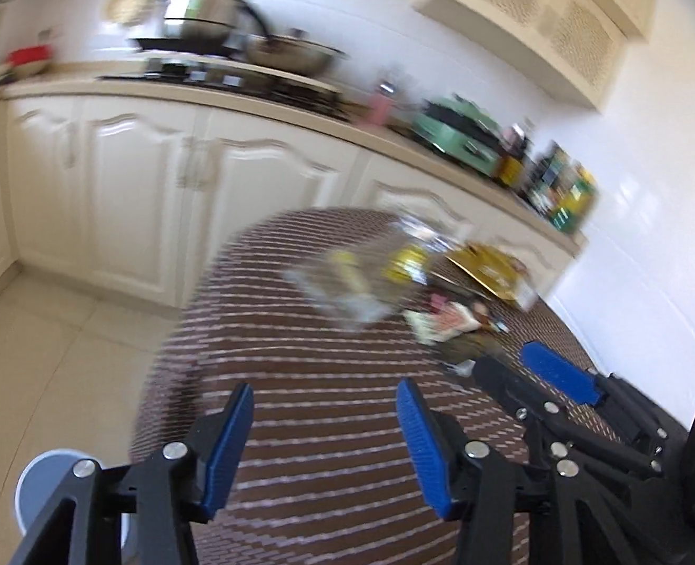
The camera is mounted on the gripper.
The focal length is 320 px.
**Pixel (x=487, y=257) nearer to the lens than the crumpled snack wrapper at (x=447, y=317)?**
no

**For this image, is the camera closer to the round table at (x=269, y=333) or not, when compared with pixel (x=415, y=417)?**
no

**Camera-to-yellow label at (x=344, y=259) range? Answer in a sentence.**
The yellow label at (x=344, y=259) is at a depth of 314 millimeters.

